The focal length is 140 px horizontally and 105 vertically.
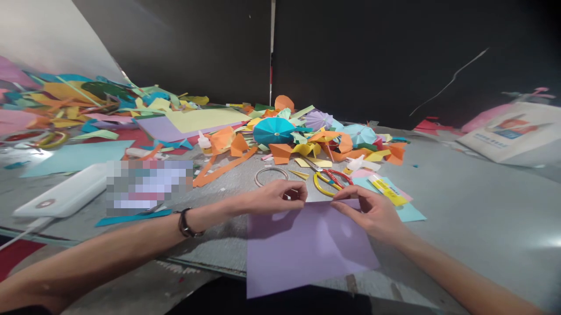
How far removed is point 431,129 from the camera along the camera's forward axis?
2.838 ft

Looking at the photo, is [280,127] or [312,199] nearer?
[312,199]

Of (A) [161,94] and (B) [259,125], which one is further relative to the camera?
(A) [161,94]

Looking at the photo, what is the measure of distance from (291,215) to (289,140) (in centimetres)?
30.3

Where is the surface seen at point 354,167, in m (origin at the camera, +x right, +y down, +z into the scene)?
(0.180, 0.041, 0.379)

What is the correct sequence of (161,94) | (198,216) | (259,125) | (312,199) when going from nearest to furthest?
(198,216), (312,199), (259,125), (161,94)

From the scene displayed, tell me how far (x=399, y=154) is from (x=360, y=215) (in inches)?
17.86

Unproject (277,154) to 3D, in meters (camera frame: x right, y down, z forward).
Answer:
(-0.032, -0.003, 0.441)

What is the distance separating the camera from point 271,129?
1.433 feet

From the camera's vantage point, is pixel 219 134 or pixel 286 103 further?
pixel 286 103

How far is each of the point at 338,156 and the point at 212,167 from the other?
15.00 inches

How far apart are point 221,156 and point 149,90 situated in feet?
2.249

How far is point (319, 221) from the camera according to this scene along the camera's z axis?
0.872 feet

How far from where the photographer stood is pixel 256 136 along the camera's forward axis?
44.4 cm

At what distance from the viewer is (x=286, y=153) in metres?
0.436

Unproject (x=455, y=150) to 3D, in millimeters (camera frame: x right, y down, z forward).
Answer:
(777, -32, 655)

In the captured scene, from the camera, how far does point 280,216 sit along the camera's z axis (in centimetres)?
27.1

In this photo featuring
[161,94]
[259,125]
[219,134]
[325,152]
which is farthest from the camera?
[161,94]

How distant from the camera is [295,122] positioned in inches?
22.36

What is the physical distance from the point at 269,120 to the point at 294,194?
0.989 feet

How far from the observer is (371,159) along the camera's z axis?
1.549ft

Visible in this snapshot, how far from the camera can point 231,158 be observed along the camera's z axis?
1.428 ft

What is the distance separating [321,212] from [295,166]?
0.184 meters
